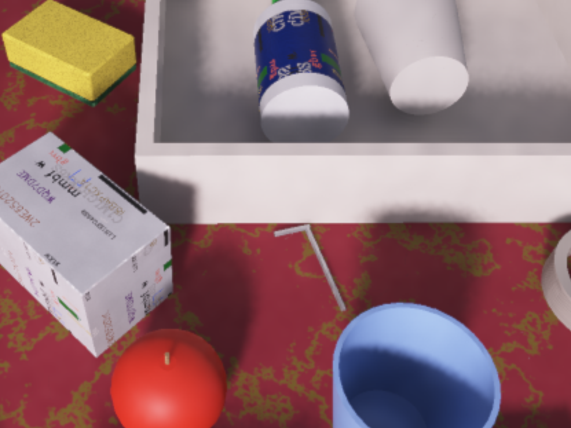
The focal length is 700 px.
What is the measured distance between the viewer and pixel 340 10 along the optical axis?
2.318 feet

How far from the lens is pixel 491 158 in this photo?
1.639ft

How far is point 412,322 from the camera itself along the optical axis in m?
0.410

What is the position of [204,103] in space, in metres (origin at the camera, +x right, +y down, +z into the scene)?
(-0.071, -0.096, 0.606)

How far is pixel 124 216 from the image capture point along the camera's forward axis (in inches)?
16.91

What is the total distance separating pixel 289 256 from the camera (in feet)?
1.703

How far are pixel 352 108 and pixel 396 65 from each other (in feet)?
0.213

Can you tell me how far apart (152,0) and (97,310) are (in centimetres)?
28.2

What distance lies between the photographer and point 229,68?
0.638 m

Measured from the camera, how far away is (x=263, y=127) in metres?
0.559

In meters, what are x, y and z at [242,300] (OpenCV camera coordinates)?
(-0.030, 0.061, 0.492)

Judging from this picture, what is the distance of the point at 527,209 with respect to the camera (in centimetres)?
55.0

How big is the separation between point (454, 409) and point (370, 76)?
0.333 meters
